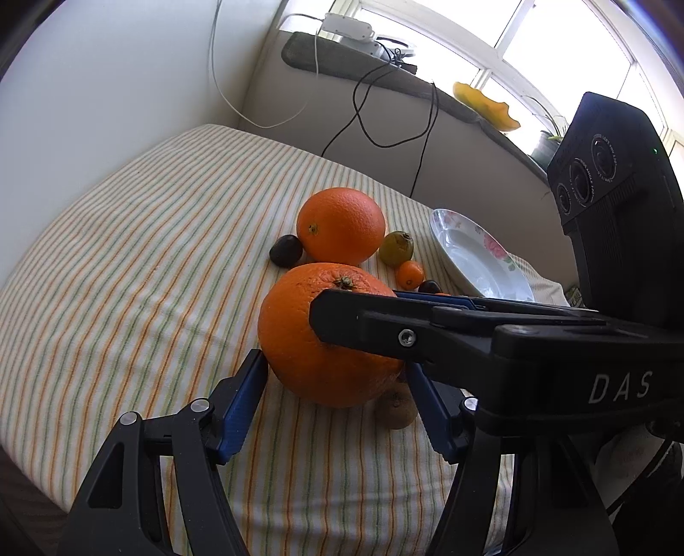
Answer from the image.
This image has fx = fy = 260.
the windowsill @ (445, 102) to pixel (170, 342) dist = 58.7 cm
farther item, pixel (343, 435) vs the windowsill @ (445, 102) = The windowsill @ (445, 102)
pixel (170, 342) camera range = 12.0 cm
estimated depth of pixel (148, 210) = 17.2 cm
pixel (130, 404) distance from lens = 8.9 cm
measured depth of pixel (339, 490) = 10.3 cm
